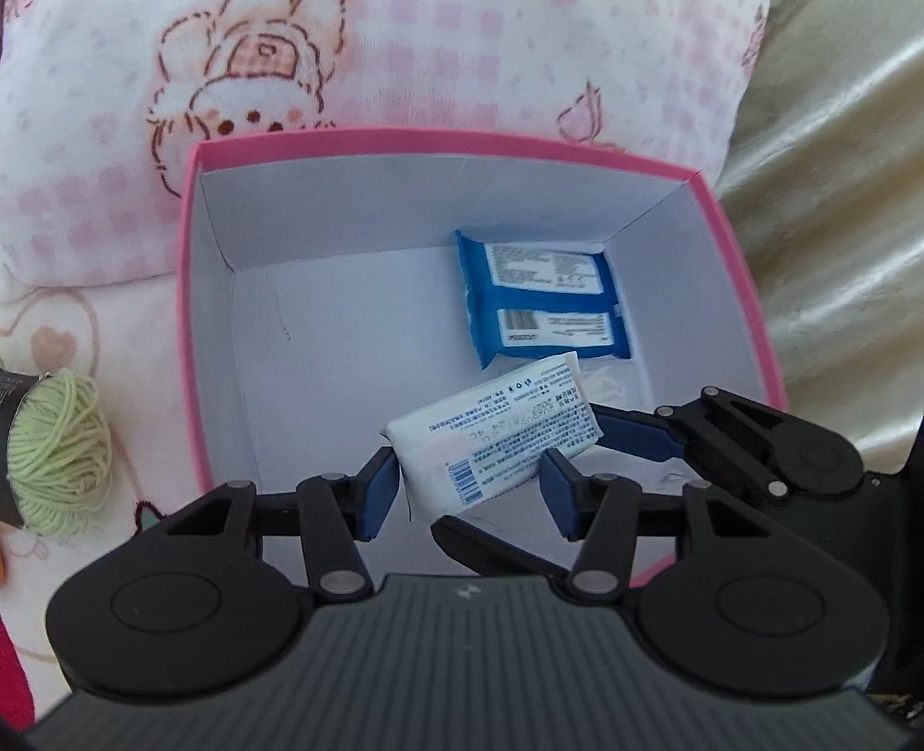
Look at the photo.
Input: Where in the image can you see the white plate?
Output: I don't see the white plate anywhere in the frame.
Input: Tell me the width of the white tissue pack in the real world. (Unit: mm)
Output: It measures about 38 millimetres.
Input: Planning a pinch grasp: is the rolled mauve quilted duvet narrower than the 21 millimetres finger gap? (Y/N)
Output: I can't tell, because I don't see any rolled mauve quilted duvet.
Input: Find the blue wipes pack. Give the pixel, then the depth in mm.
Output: <546, 301>, 265 millimetres
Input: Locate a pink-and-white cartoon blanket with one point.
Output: <403, 69>
